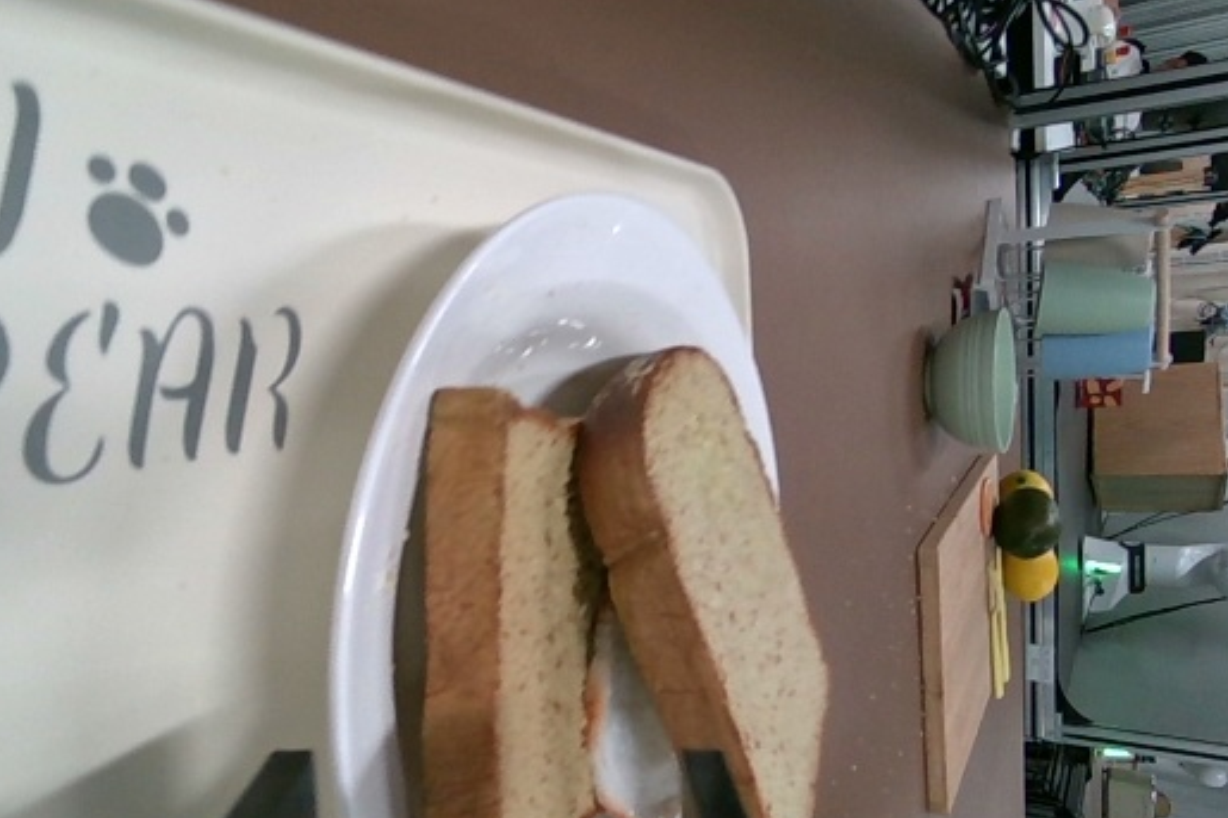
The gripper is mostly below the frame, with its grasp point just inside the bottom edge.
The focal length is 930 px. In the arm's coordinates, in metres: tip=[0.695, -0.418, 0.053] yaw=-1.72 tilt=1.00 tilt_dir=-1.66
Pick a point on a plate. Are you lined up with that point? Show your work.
Plate: at (587, 282)
Where the gripper would land if it went straight down: (396, 764)
Gap right in the picture ≈ 0.080 m
Gap up in the picture ≈ 0.100 m
Picture right, in the arm's axes = (cos(yaw), sin(yaw)) = (cos(-1.72), sin(-1.72)) = (-0.149, -0.989)
Picture up, in the arm's axes = (-sin(yaw), cos(yaw)) = (0.989, -0.149)
Move = gap right · picture right + gap up · picture up = 0.080 · (-0.149, -0.989) + 0.100 · (0.989, -0.149) = (0.087, -0.094) m
New position = tip + move = (0.695, -0.418) + (0.087, -0.094) = (0.782, -0.512) m
Length of the move = √(0.087² + (-0.094)²) = 0.128 m
Lined up (within 0.02 m)? 0.128 ≥ 0.02, so no
